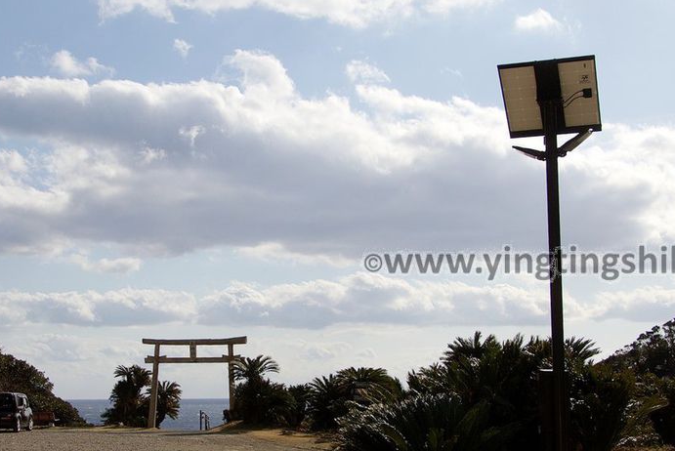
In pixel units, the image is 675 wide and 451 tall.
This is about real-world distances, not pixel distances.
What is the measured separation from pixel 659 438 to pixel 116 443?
14630 millimetres

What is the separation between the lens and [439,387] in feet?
37.7

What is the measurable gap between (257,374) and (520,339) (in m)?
23.3

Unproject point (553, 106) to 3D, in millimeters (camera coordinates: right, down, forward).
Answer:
(2366, -1302, 9710)

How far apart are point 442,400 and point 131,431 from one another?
82.2 ft

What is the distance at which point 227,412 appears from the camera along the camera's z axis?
1399 inches

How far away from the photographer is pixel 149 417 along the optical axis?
38103 mm

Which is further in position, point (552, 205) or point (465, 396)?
point (465, 396)

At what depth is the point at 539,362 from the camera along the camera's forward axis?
11.2m

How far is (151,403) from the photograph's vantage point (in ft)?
125

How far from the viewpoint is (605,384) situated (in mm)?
11051

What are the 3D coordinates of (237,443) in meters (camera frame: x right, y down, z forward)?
(-2.91, 6.38, 24.80)

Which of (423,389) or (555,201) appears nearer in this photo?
(555,201)

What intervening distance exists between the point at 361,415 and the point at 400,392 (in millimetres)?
1056

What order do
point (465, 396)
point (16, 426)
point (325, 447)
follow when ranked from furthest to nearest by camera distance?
point (16, 426) > point (325, 447) > point (465, 396)

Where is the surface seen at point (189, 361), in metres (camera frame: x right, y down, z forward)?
(-6.50, 6.01, 37.39)

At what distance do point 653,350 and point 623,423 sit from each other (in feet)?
143

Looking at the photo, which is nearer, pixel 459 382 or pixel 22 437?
pixel 459 382

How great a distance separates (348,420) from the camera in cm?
1068

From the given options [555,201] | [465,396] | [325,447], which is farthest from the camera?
[325,447]

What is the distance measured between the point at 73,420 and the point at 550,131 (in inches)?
2158

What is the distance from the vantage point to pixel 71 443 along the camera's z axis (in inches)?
893

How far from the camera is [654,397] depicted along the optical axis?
1147cm
